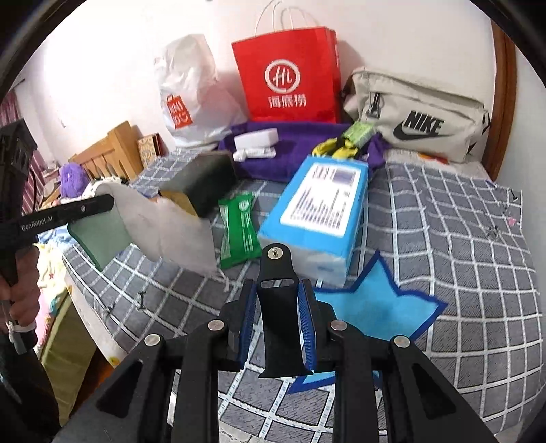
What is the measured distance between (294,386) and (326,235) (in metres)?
0.139

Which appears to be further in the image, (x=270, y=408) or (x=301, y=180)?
(x=301, y=180)

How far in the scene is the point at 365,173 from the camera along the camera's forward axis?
9.58 inches

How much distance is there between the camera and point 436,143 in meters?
0.330

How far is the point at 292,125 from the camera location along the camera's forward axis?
0.463m

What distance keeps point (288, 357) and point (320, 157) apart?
9.80 inches

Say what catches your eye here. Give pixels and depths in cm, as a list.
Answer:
- green cloth (99, 235): 16.6 cm
- black silicone strap (277, 307): 11.8 cm

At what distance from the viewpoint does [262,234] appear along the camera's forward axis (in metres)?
0.203

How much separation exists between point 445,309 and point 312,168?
9.24 inches

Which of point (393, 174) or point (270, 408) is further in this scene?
point (393, 174)

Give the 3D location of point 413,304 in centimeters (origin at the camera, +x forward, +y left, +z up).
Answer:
(16.8, -13.5, -7.2)

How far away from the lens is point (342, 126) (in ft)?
1.359

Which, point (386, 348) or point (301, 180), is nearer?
point (386, 348)

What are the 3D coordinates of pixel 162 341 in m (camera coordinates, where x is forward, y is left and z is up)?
(0.065, 0.045, -0.043)

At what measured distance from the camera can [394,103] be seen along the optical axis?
33.0 centimetres

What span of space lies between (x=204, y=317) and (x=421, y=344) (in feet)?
0.736

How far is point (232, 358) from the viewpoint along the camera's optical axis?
0.066m

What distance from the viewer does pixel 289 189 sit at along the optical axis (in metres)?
0.240
